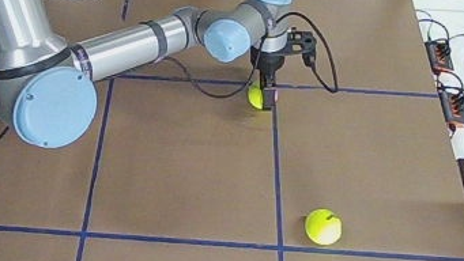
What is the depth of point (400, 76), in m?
1.259
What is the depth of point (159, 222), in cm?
104.0
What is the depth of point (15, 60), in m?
0.655
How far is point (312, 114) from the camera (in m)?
1.191
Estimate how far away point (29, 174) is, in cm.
110.0
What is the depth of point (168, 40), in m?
0.960
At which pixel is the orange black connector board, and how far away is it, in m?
(452, 94), 1.304 m
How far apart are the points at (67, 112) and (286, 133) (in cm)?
62.8
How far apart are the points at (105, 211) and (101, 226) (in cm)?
3.4
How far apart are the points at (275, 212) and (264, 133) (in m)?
0.190
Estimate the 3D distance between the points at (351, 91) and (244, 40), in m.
0.452
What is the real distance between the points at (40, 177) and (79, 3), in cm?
53.0
